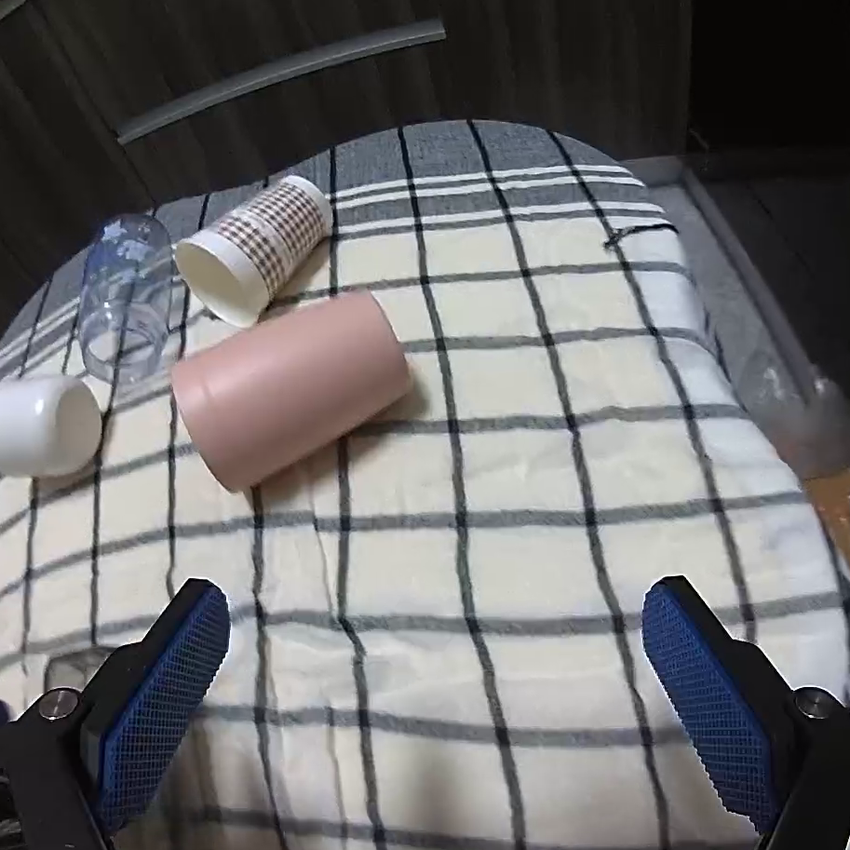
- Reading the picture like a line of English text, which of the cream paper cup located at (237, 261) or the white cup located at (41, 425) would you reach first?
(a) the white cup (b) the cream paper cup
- a
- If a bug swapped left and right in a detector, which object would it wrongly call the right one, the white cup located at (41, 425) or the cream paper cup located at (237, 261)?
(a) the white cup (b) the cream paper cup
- a
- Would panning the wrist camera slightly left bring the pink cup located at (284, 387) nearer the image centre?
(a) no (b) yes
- b
